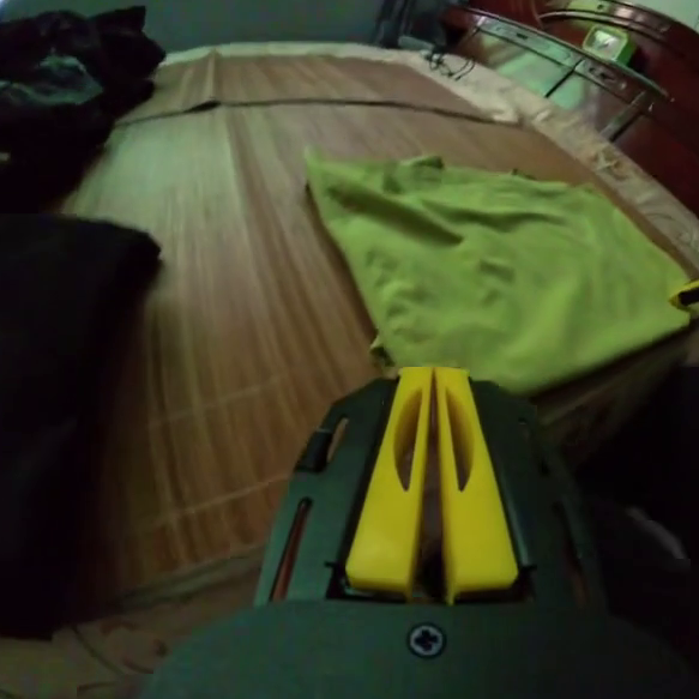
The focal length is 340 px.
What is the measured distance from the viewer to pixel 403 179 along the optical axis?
1.653ft

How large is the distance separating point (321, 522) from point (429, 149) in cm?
76.1

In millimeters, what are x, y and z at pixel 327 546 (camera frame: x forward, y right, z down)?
(65, -6, 41)

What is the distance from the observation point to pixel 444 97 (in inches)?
37.79

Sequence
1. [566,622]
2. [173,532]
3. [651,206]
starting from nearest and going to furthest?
[566,622]
[173,532]
[651,206]

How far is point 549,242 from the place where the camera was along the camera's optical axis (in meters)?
0.480

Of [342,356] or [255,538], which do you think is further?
[342,356]

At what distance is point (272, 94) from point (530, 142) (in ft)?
2.549

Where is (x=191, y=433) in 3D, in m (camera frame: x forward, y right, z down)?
(0.260, -0.132, 0.065)

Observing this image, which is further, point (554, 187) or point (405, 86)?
point (405, 86)

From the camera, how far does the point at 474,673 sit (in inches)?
1.35

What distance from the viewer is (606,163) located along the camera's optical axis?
0.842 meters

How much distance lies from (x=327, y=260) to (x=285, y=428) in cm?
21.0

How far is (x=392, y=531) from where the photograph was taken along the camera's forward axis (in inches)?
2.60

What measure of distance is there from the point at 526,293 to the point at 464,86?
1323 mm

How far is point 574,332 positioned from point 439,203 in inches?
10.94

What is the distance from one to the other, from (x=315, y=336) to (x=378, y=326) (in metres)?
0.061

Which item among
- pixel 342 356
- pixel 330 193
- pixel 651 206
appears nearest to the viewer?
pixel 342 356

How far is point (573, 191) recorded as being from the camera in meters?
0.645

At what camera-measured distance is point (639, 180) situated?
2.549 feet

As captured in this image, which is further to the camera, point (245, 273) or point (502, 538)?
point (245, 273)

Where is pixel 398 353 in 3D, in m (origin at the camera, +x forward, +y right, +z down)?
(0.304, 0.044, 0.003)

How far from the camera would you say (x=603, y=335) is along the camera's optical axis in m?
0.360
